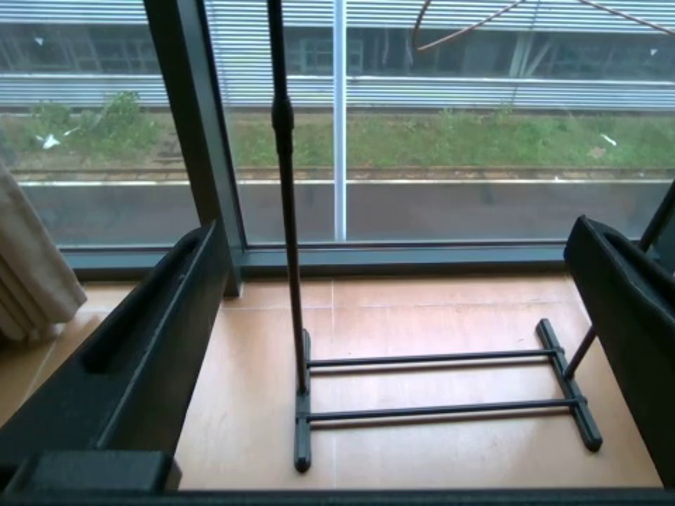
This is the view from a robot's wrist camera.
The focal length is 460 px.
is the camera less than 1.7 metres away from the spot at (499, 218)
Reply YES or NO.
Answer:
YES
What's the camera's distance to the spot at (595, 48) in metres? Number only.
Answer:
0.799
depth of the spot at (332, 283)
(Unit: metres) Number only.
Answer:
1.032
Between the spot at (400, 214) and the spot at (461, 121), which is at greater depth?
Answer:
spot at (400, 214)
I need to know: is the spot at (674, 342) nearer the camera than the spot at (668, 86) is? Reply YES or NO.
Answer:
YES
